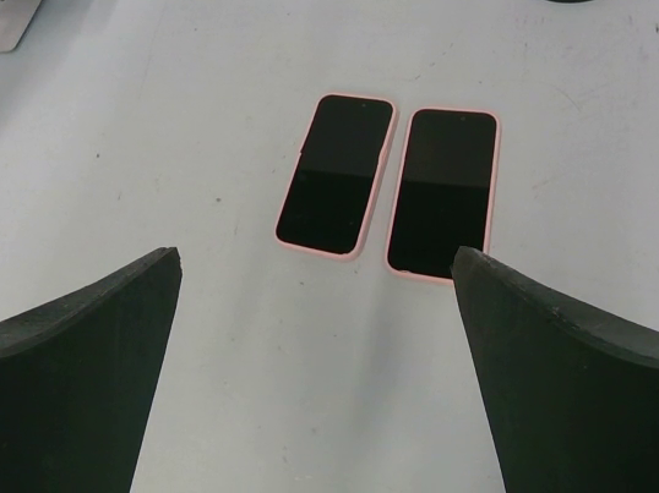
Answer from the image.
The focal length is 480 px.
Measured from the camera, the phone seen at (333,187) is 403mm away.
Measured from the camera, the pink case seen at (494,169) is 376mm away.
The true width of the phone seen at (333,187) is 74mm.
The 3D distance between the phone seen at (333,187) and the pink case seen at (494,169) comes to 129mm.
